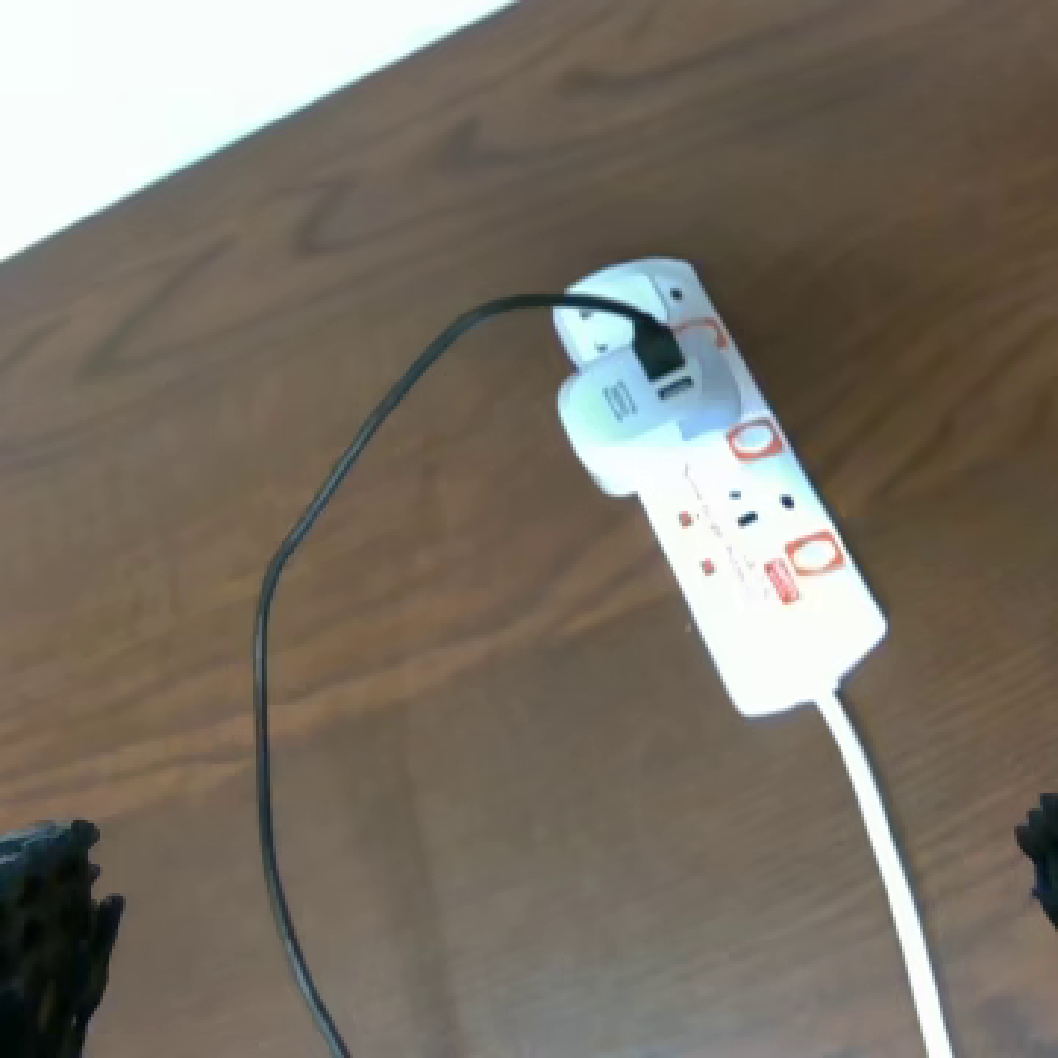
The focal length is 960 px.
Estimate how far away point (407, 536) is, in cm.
44.5
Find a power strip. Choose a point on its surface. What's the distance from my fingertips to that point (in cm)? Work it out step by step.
Where the fingertips would meet: pixel (530, 875), depth ≈ 9.5 cm
Power strip: pixel (780, 598), depth ≈ 37.2 cm
Ahead = object depth - fingertip depth = 37.2 - 9.5 = 27.7 cm
Right of the fingertips ≈ 9.7 cm
Down from the fingertips ≈ -0.6 cm
Straight-line distance = sqrt(ahead^2 + right^2 + down^2) = sqrt(27.7^2 + 9.7^2 + (-0.6)^2) = 29.4 cm
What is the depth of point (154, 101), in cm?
51.9
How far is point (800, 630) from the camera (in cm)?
36.4
